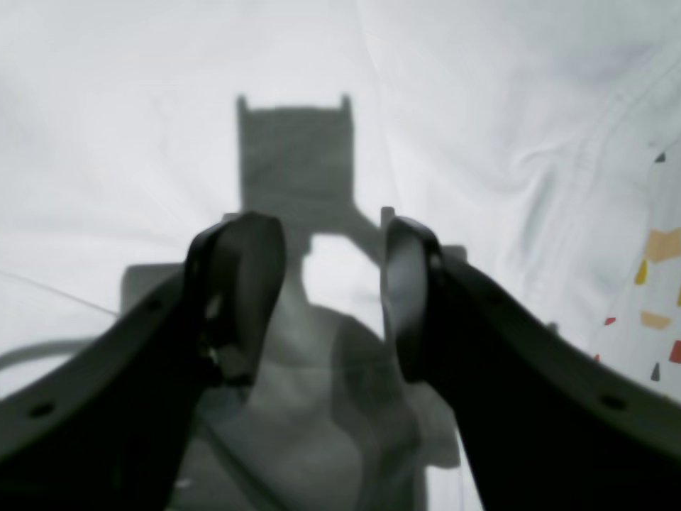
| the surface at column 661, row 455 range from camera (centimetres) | 4.5 |
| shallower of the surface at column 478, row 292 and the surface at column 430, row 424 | surface at column 478, row 292 |
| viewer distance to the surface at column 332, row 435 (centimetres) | 15.2 |
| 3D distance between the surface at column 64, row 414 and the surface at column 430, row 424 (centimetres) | 14.1 |
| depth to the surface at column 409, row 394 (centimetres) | 15.9 |
